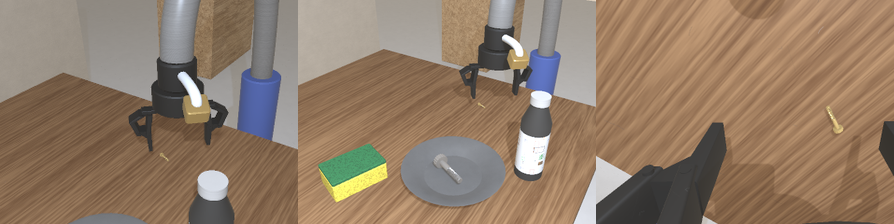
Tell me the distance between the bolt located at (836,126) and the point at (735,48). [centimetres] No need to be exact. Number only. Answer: 9
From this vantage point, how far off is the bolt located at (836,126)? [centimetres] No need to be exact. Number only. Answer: 15
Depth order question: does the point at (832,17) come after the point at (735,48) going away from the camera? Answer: No
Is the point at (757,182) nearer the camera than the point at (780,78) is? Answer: No
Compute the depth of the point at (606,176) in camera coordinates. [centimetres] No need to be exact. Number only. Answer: 127
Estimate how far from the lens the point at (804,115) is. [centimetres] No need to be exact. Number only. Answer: 16
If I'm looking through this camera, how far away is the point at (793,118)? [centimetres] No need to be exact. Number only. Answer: 16
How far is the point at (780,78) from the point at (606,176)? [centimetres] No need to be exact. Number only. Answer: 133
